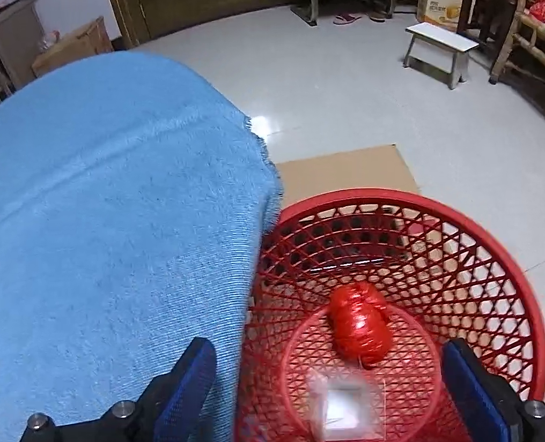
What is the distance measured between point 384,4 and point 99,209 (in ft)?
8.043

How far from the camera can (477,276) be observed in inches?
8.97

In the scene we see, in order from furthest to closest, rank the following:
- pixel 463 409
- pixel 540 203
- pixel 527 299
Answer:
1. pixel 540 203
2. pixel 527 299
3. pixel 463 409

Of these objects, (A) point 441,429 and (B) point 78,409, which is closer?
(B) point 78,409

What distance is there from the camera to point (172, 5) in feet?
6.412

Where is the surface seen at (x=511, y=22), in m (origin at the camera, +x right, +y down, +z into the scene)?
(1.019, -0.961, 1.003)

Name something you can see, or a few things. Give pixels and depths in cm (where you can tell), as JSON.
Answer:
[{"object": "blue-clothed table", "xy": [102, 219], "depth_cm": 20.4}, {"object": "medicine box", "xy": [347, 409]}, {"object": "crumpled red bag", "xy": [359, 323], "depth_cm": 27.6}, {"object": "red mesh basket", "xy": [498, 261]}]

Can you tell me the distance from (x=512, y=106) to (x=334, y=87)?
838 mm

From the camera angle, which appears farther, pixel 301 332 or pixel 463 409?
pixel 301 332

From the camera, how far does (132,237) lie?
0.190 meters

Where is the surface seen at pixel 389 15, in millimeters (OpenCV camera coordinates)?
(710, -1412, 1808)

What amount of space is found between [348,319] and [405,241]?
0.087 m

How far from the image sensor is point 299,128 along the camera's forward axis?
1189mm

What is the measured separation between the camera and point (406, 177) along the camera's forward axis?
41.0cm

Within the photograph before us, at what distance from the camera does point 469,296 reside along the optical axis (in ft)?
0.752

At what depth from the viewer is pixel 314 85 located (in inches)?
53.50

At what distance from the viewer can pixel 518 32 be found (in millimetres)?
1016

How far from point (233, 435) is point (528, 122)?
5.184ft
